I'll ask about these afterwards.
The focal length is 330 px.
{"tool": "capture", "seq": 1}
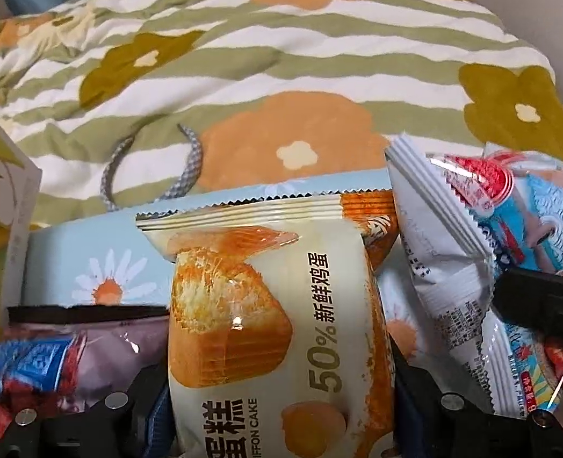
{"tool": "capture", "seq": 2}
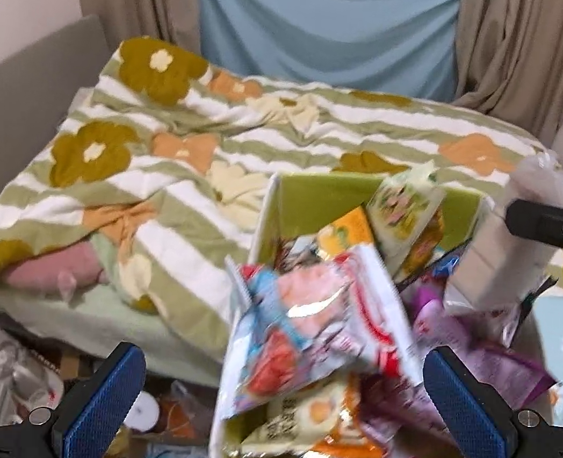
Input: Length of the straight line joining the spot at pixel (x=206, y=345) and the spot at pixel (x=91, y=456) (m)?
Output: 0.535 m
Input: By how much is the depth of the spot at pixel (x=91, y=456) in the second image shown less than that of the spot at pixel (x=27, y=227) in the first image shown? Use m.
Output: 0.105 m
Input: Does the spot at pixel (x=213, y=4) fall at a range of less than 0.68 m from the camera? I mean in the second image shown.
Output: no
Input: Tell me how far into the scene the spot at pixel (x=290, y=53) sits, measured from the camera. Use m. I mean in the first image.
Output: 0.458 m
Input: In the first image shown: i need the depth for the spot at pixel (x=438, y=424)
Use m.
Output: 0.064 m
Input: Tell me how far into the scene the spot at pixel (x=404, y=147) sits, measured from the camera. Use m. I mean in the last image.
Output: 0.924 m
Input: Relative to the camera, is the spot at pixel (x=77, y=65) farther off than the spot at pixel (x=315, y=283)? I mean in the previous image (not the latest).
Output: yes
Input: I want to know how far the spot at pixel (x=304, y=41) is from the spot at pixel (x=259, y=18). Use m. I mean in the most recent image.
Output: 0.227 m
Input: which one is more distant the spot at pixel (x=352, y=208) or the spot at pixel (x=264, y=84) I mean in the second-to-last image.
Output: the spot at pixel (x=264, y=84)
